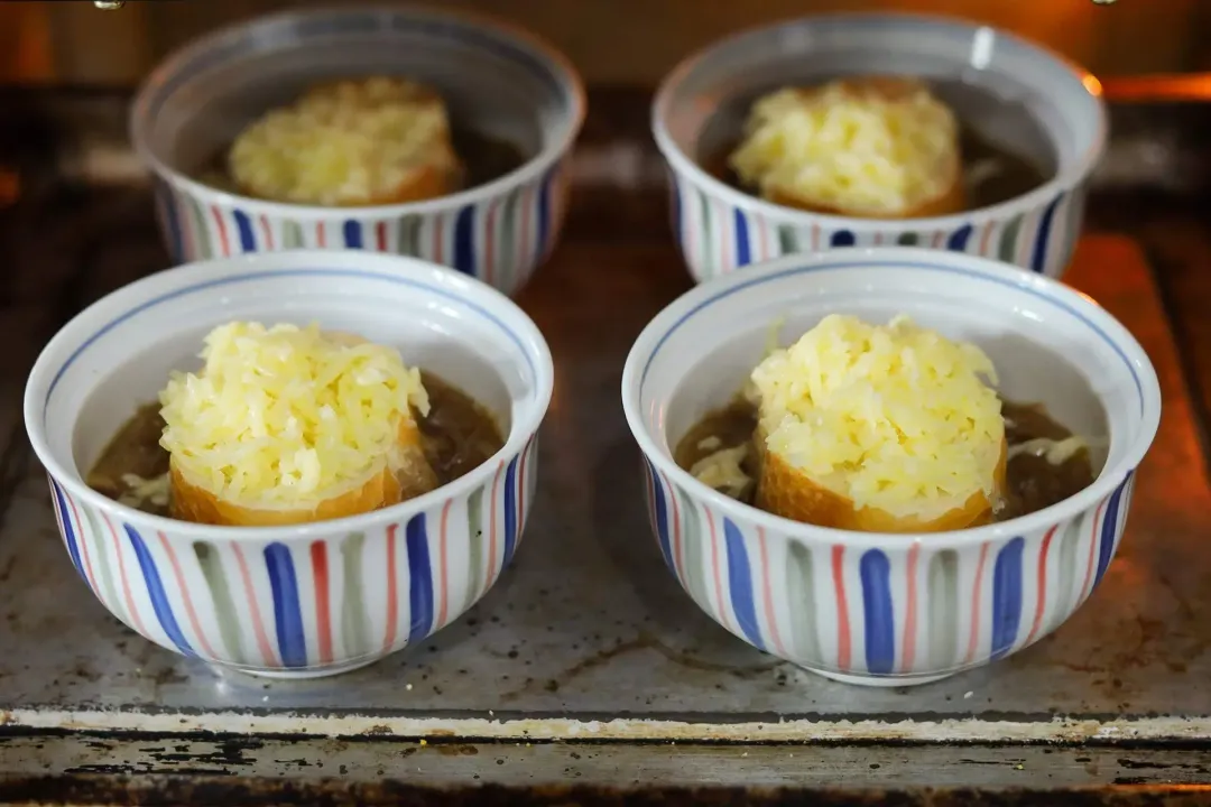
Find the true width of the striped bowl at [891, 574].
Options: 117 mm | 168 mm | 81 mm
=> 117 mm
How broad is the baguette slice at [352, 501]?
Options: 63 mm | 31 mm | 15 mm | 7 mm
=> 63 mm
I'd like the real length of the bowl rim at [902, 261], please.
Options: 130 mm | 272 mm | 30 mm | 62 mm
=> 130 mm
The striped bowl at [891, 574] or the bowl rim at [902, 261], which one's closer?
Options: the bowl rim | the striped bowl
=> the striped bowl
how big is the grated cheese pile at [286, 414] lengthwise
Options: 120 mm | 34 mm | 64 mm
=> 64 mm
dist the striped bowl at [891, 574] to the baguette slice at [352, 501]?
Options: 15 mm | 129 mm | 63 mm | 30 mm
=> 129 mm
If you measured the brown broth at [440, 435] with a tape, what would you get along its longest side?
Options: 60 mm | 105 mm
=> 105 mm
